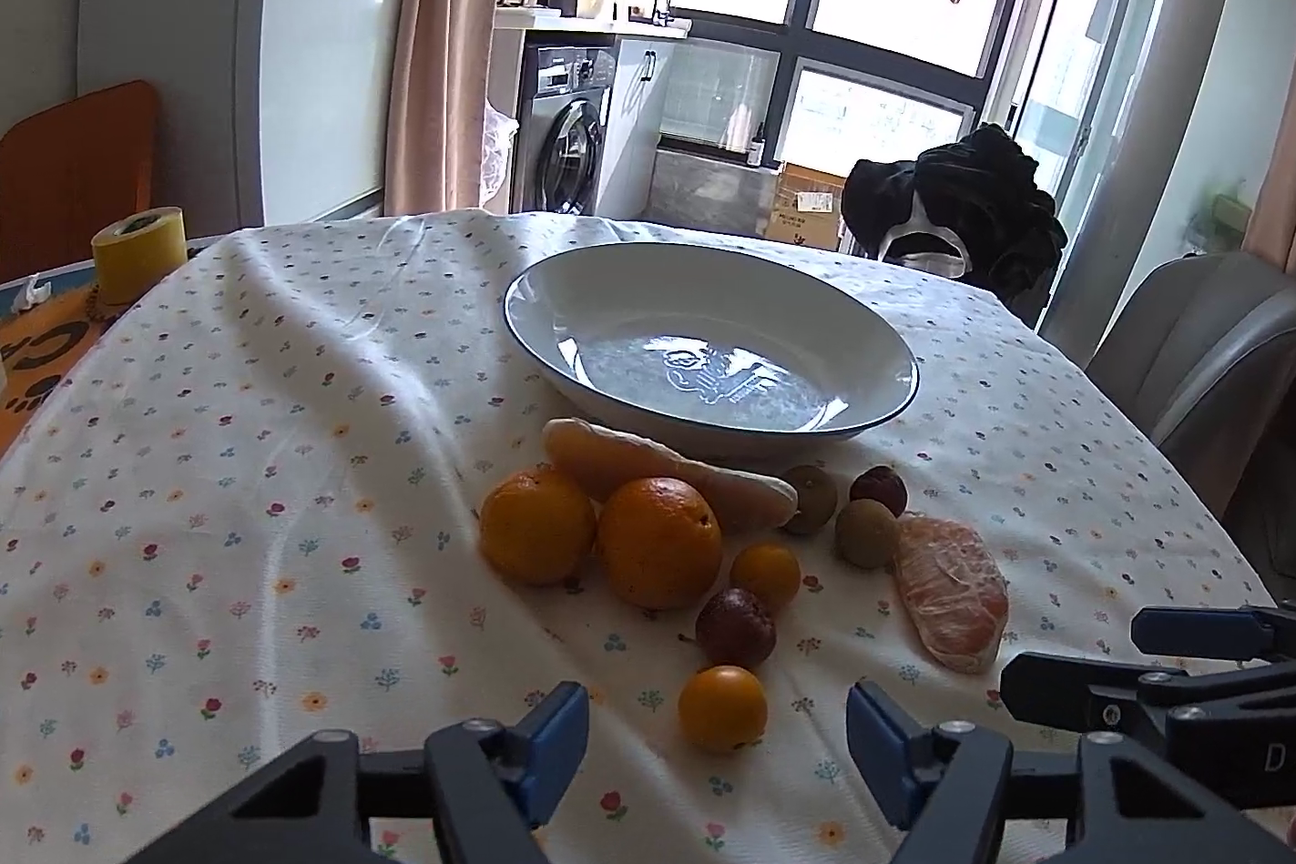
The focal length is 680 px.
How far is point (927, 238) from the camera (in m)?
1.165
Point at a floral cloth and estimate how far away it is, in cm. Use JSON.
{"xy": [239, 562], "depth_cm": 19.9}
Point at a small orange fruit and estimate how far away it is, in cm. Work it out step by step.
Pixel: (538, 521)
Edges: (538, 468), (538, 584)
Apparent size = 584 − 468 = 116 px
Real size ≈ 3.8 cm
Distance from the camera = focal length × real size ÷ apparent size = 680 × 3.8 ÷ 116 = 22.3 cm
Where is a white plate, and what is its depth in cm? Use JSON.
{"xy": [710, 352], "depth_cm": 36.1}
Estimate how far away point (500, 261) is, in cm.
41.3
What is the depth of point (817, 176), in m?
2.339
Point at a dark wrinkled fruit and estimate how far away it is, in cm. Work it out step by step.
Pixel: (736, 627)
Edges: (712, 596), (757, 664)
Apparent size = √((757 − 712)² + (664 − 596)²) = 82 px
Real size ≈ 2.6 cm
Distance from the camera = focal length × real size ÷ apparent size = 680 × 2.6 ÷ 82 = 21.6 cm
